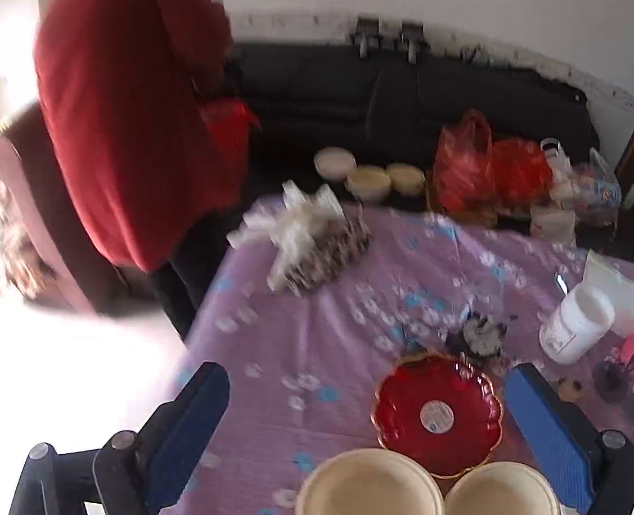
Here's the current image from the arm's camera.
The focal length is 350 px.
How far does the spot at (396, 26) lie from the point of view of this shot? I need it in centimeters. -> 117.8 cm
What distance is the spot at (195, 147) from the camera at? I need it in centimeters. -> 69.9 cm
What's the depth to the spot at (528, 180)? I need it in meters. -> 1.019 m
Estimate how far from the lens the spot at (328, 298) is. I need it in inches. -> 19.9 in
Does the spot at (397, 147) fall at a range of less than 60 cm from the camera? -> no
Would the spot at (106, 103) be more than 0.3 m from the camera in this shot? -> yes
